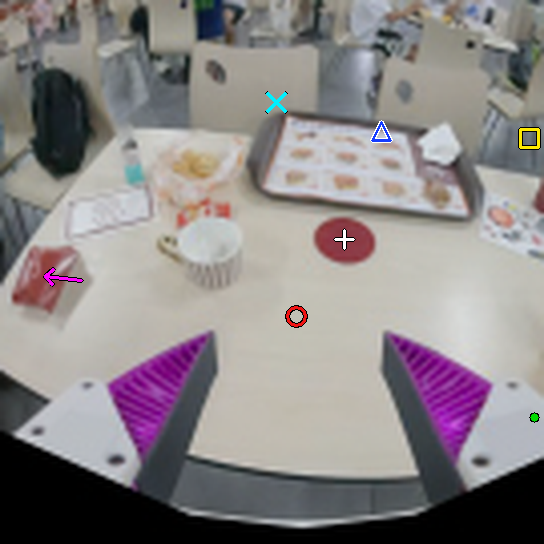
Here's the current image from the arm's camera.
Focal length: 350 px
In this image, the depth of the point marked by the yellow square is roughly 228.2 centimeters.
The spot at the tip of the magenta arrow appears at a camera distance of 39.8 centimeters.
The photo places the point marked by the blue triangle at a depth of 70.1 centimeters.
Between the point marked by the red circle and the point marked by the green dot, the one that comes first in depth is the point marked by the green dot.
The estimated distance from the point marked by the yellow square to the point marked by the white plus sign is 295.1 centimeters.
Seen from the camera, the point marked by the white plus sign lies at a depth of 50.9 centimeters.
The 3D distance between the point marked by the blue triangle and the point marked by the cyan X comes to 30.7 centimeters.
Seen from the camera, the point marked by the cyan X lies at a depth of 84.9 centimeters.
